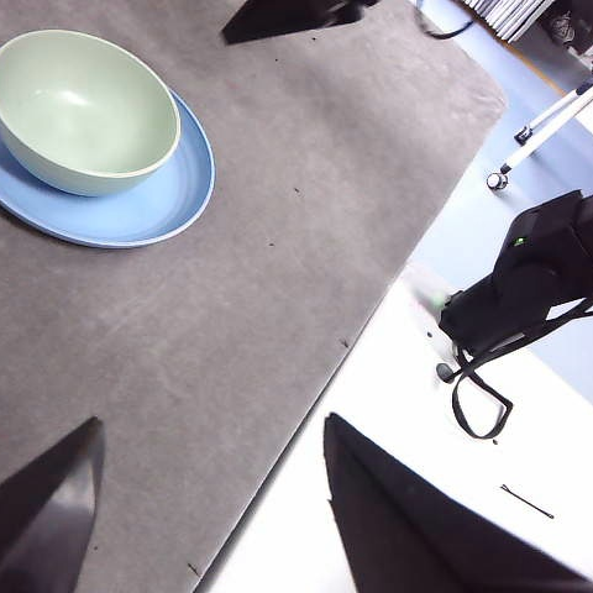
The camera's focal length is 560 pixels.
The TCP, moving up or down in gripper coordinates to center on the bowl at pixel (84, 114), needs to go 0.050 m up.
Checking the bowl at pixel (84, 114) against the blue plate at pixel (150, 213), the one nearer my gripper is the blue plate.
